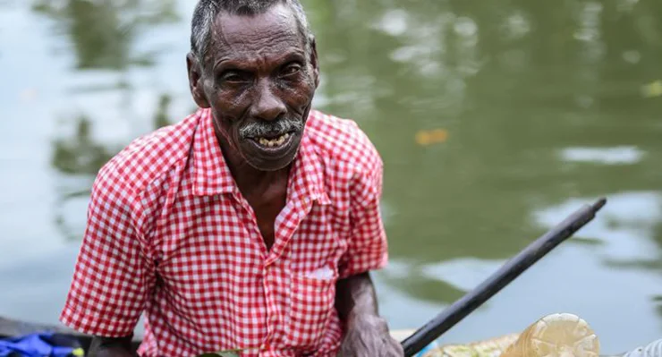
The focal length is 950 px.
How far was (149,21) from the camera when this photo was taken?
8133mm

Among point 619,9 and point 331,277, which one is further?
point 619,9

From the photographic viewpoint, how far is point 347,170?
2.44 meters

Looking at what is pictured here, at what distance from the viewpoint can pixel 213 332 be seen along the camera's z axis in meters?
2.47

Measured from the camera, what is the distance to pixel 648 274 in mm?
3924

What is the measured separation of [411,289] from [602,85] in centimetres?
255

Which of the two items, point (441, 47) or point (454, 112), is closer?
point (454, 112)

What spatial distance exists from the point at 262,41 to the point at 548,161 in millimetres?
3110

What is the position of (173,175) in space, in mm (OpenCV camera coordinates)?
(-389, -7, 2332)

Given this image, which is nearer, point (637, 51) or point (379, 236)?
point (379, 236)

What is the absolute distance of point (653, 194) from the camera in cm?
452

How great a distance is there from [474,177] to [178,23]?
393 centimetres

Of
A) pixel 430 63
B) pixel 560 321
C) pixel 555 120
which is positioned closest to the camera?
pixel 560 321

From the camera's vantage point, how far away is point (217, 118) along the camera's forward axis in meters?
2.25

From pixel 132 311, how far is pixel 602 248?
2.41m

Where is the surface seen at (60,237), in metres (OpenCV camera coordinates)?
(-1.31, 0.29, 4.57)

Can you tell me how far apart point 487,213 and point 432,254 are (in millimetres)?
438

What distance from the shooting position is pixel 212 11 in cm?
217

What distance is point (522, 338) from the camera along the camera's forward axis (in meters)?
2.38

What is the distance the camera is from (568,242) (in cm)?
420

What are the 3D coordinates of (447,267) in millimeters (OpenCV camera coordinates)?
(510, 387, 4133)

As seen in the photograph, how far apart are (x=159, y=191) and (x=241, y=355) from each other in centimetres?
48

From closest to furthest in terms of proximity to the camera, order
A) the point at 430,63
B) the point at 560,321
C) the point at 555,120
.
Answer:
the point at 560,321, the point at 555,120, the point at 430,63
